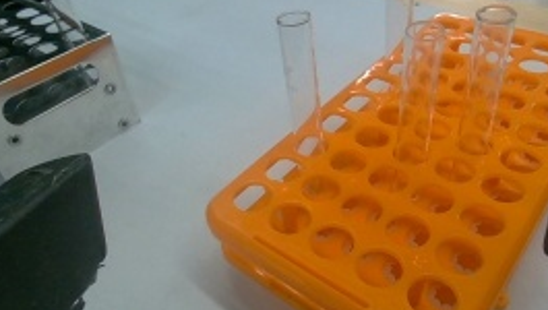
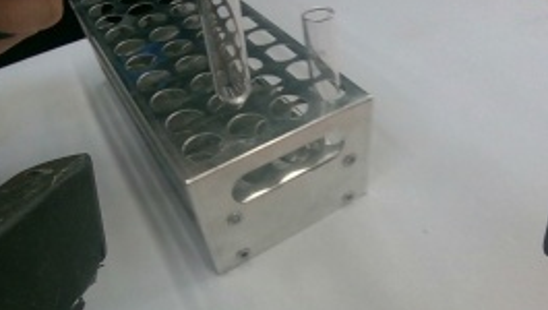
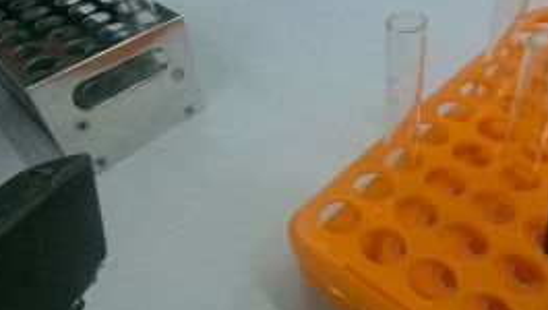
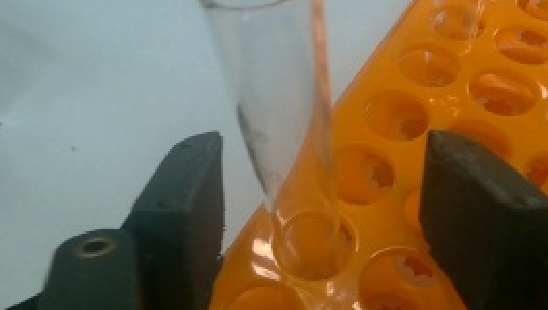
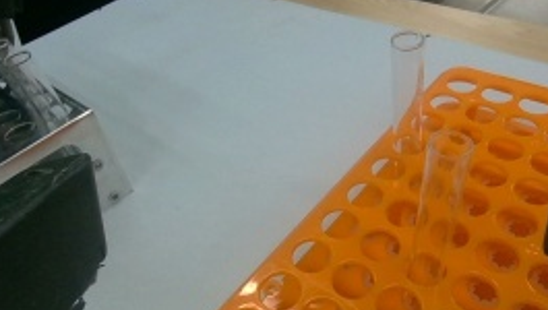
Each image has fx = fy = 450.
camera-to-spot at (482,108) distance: 266 mm
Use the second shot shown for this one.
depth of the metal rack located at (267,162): 212 mm
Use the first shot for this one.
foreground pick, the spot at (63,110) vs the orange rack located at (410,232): the orange rack located at (410,232)
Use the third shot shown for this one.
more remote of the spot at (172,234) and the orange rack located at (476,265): the spot at (172,234)
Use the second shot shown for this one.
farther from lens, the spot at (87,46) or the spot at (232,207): the spot at (87,46)
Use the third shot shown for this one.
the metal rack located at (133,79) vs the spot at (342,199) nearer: the spot at (342,199)
